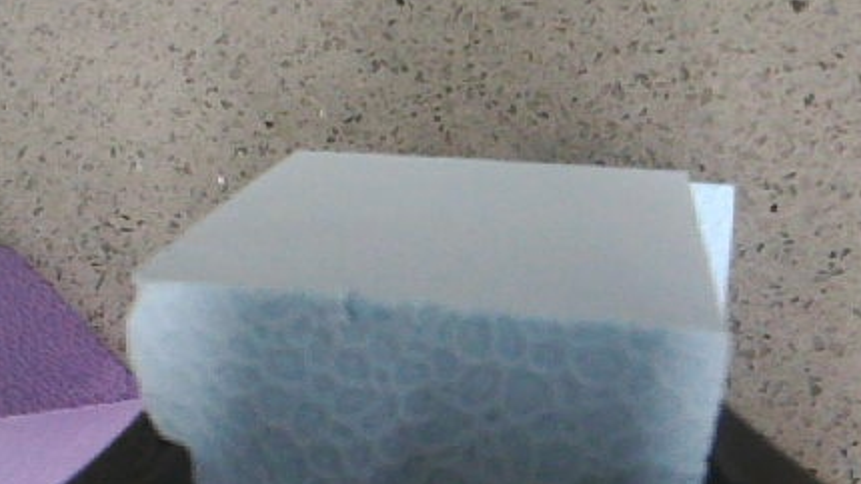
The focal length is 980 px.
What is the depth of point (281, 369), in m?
0.093
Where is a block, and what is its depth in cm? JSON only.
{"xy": [437, 375], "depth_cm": 9.1}
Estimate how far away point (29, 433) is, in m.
0.217
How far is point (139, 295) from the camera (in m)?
0.093
